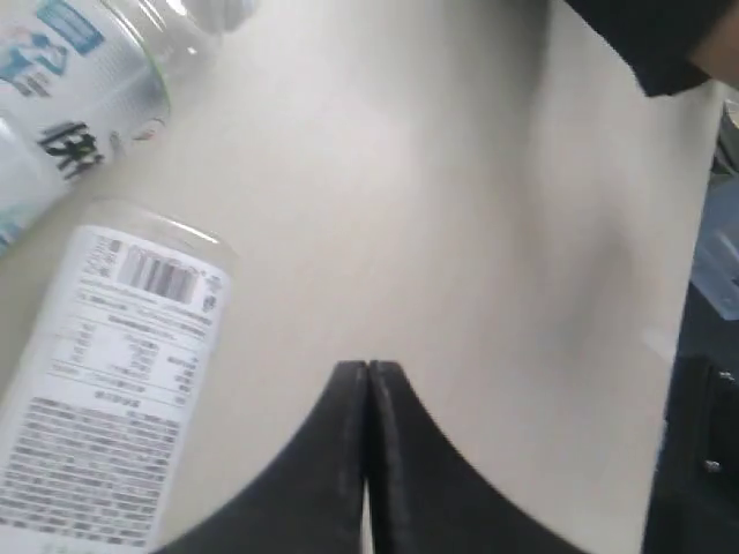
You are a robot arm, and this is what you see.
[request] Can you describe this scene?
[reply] A pale surface fills most of the view, with clear containers lying along its left side, one of them showing a white label full of print. A dark pointed shape, probably part of the gripper, rises from the bottom edge. More dark objects are at the upper right, and past the surface's edge on the right there are other blurry things.
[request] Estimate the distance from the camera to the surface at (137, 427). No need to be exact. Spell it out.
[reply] nineteen centimetres
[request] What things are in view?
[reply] Clear labelled containers, a pale surface, a dark pointed gripper part, and dark objects on the right.
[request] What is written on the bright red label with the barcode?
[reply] The barcode label is white, and its print is too blurry to read.
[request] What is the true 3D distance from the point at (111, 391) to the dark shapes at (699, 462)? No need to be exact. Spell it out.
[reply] thirty-eight centimetres
